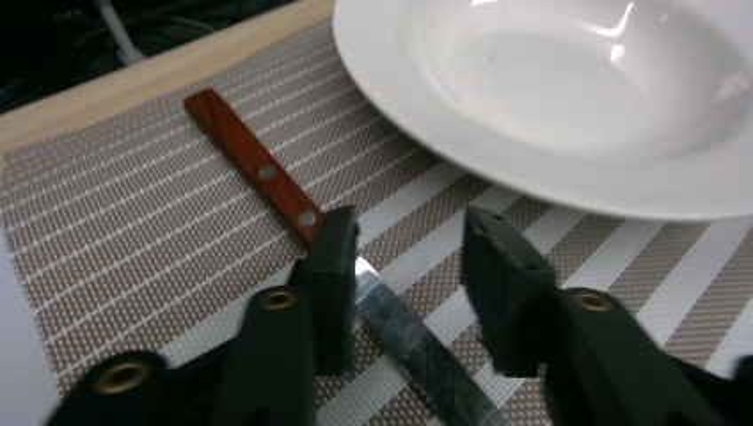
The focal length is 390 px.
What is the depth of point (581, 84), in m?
0.189
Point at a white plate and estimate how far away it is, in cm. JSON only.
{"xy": [579, 96], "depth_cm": 18.4}
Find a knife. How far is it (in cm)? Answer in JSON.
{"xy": [464, 405], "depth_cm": 11.3}
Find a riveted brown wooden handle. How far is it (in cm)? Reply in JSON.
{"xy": [205, 103], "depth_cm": 17.0}
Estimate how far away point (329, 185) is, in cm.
15.8
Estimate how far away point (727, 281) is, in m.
0.139
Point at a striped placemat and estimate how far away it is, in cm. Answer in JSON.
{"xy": [148, 240], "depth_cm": 14.2}
